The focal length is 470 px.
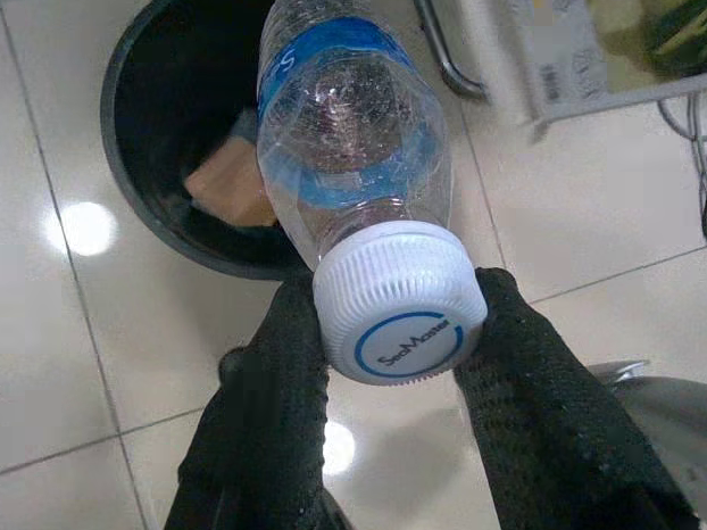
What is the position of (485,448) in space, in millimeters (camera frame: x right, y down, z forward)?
(22, 30, 76)

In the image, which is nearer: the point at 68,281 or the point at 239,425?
the point at 239,425

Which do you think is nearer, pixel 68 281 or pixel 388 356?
pixel 388 356

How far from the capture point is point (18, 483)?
56.0cm

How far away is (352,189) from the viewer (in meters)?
0.095

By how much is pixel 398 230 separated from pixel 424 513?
2.152 feet

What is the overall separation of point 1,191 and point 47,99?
127 millimetres

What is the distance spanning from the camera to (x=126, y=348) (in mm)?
581

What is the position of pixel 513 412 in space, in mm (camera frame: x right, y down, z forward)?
(24, 22, 69)

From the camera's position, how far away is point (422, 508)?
628mm

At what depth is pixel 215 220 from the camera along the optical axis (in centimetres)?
50.1

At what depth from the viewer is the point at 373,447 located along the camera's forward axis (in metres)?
0.621

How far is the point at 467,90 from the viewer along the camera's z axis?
655mm

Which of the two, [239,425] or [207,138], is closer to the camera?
[239,425]

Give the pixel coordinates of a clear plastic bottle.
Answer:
(354, 162)

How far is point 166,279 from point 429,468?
42.9 cm

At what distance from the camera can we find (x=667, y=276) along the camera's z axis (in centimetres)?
70.9

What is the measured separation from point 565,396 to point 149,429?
62.0 cm
